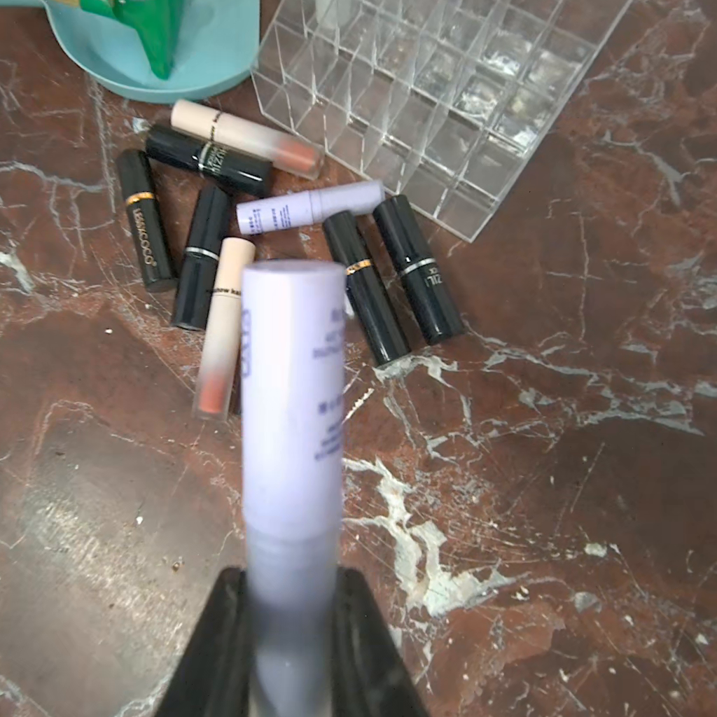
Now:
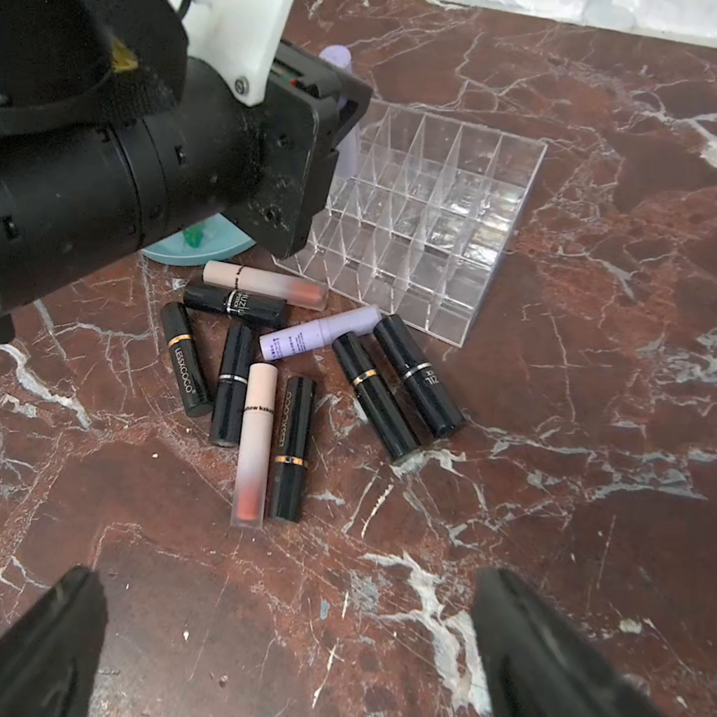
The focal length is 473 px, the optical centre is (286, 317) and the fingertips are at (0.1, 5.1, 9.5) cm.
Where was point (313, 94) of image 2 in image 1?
out of view
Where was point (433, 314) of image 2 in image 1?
[447, 200]
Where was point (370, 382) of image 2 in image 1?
[363, 274]
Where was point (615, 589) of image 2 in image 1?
[588, 513]
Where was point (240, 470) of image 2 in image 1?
[205, 357]
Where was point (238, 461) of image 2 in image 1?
[203, 347]
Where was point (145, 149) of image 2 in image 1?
out of view
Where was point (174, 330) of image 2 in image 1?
[134, 185]
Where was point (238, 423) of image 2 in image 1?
[205, 305]
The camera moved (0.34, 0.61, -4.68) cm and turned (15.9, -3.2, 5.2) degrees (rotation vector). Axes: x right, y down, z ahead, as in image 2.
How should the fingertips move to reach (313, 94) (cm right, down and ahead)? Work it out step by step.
In image 1: out of view, so can't triangulate
Depth: about 17.1 cm
Right of the camera: about 1.0 cm
Down from the camera: about -7.5 cm
Offset = (right, down, depth) - fingertips = (1.0, -7.5, 17.1) - (0.1, 5.1, 9.5) = (0.9, -12.6, 7.6) cm
If I closed now, would that point be between the fingertips? no
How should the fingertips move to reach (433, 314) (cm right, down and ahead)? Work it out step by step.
In image 1: (447, 200)
Lens distortion: small
Without the rotation = (447, 200) rotated by (-15.9, 3.2, -5.2) degrees = (466, 317)
Disparity in x = 466 - 433 = 33 px
Pixels from centre = 466 - 286 = 180 px
Depth = (focal length * move right - pixels from centre * move ahead) / disparity = (473 * 0.34 - 180 * (-4.68)) / 33 = (160.82 - (-842.4)) / 33 = 1003.22 / 33 = 30.4 cm
Right of the camera = (x - centre x) * depth / focal length = (433 - 286) * 30.4 / 473 = 9.4 cm
Down from the camera = (y - centre y) * depth / focal length = (314 - 317) * 30.4 / 473 = -0.2 cm
Offset = (right, down, depth) - fingertips = (9.4, -0.2, 30.4) - (0.1, 5.1, 9.5) = (9.3, -5.3, 20.9) cm
If I closed now, would that point be between the fingertips? no
